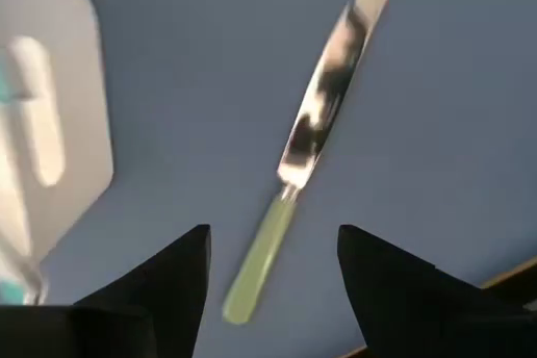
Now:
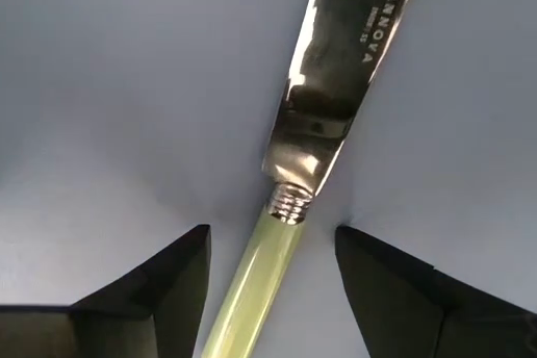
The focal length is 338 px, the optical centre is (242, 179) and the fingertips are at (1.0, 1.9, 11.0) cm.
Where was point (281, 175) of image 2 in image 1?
[285, 179]
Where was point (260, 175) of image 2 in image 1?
[275, 177]
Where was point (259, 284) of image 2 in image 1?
[264, 250]
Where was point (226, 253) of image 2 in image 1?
[246, 229]
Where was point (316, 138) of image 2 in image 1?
[306, 155]
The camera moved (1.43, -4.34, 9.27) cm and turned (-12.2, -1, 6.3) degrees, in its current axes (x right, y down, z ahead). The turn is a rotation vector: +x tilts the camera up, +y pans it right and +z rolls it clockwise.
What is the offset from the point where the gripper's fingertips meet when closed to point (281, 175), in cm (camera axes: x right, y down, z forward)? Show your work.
Match in image 1: (285, 179)
Lens distortion: small
With the camera's turn undone = (285, 179) rotated by (12.2, 1, -6.3) degrees = (288, 101)
Disparity in y = 101 - 175 = -74 px
Pixels from centre = 101 - 179 = -78 px
Depth = (focal length · move down - pixels from centre · move ahead) / disparity = (338 · (-4.34) - (-78) · 9.27) / (-74) = (-1466.92 - (-723.06)) / (-74) = -743.86 / (-74) = 10.1 cm
Right of the camera = (x - centre x) · depth / focal length = (281 - 242) · 10.1 / 338 = 1.2 cm
Down from the camera = (y - centre y) · depth / focal length = (175 - 179) · 10.1 / 338 = -0.1 cm
Offset = (right, down, depth) - fingertips = (1.2, -0.1, 10.1) - (1.0, 1.9, 11.0) = (0.2, -2.0, -0.9) cm
If I closed now, would that point be between the fingertips? no
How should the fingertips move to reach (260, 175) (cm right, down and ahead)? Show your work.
Match in image 1: (275, 177)
Lens distortion: small
With the camera's turn undone = (275, 177) rotated by (12.2, 1, -6.3) degrees = (277, 100)
Disparity in y = 100 - 175 = -75 px
Pixels from centre = 100 - 179 = -79 px
Depth = (focal length · move down - pixels from centre · move ahead) / disparity = (338 · (-4.34) - (-79) · 9.27) / (-75) = (-1466.92 - (-732.33)) / (-75) = -734.59 / (-75) = 9.8 cm
Right of the camera = (x - centre x) · depth / focal length = (260 - 242) · 9.8 / 338 = 0.5 cm
Down from the camera = (y - centre y) · depth / focal length = (175 - 179) · 9.8 / 338 = -0.1 cm
Offset = (right, down, depth) - fingertips = (0.5, -0.1, 9.8) - (1.0, 1.9, 11.0) = (-0.5, -2.0, -1.2) cm
If I closed now, would that point be between the fingertips? no
